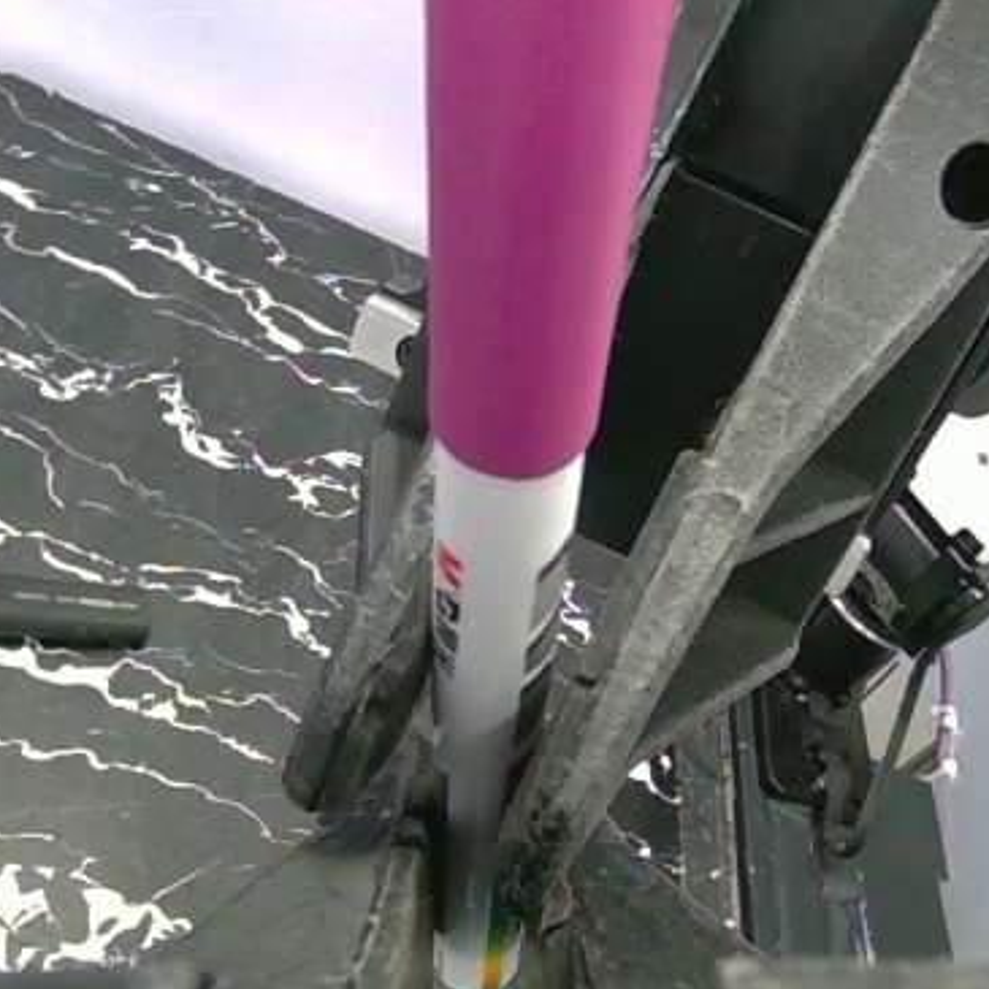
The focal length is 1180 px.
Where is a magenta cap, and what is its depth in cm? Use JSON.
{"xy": [548, 23], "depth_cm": 5.4}
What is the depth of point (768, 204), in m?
0.14
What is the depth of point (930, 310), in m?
0.10
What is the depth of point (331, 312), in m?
0.68
